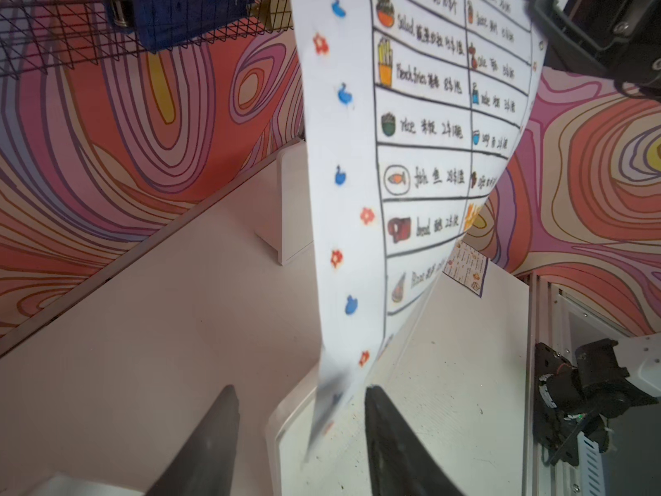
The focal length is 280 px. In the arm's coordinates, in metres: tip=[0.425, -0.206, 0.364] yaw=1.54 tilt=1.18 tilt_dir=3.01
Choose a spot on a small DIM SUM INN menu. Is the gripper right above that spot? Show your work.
Small DIM SUM INN menu: pixel (420, 73)
Where the gripper would land: (267, 437)
Error right in the picture ≈ 0.032 m
Error up in the picture ≈ 0.097 m
Picture right, in the arm's axes = (cos(yaw), sin(yaw)) = (cos(1.54), sin(1.54)) = (0.031, 1.000)
Picture up, in the arm's axes = (-sin(yaw), cos(yaw)) = (-1.000, 0.031)
Move = error right · picture right + error up · picture up = 0.032 · (0.031, 1.000) + 0.097 · (-1.000, 0.031) = (-0.096, 0.035) m
Target = tip + move = (0.425, -0.206) + (-0.096, 0.035) = (0.329, -0.171) m
Distance to move = √((-0.096)² + 0.035²) = 0.102 m
Lined up (within 0.02 m)? 0.102 ≥ 0.02, so no
